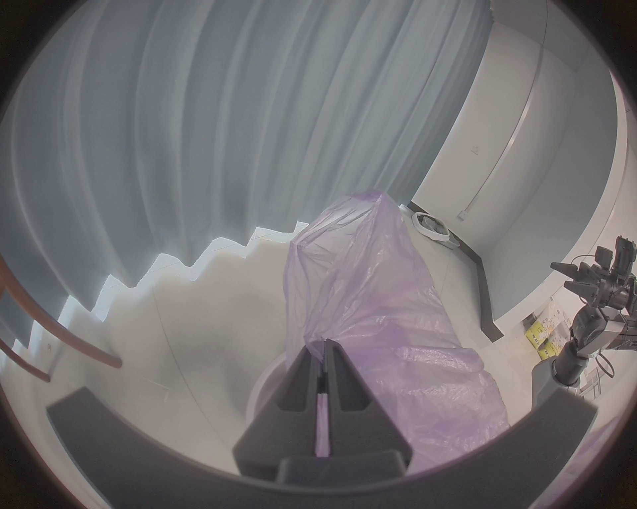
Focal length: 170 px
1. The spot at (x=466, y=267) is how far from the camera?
134.4 centimeters
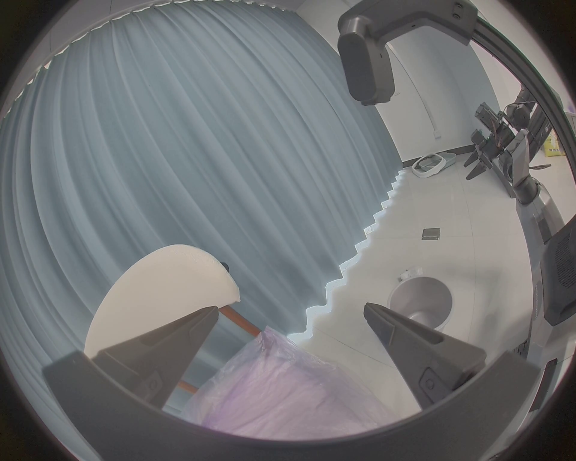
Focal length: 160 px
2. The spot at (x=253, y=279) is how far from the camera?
62.6 centimeters
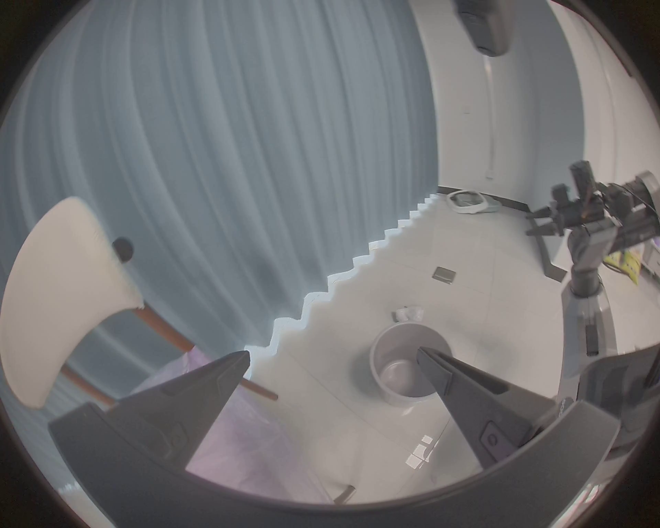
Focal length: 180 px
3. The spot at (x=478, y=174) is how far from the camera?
149.7 centimeters
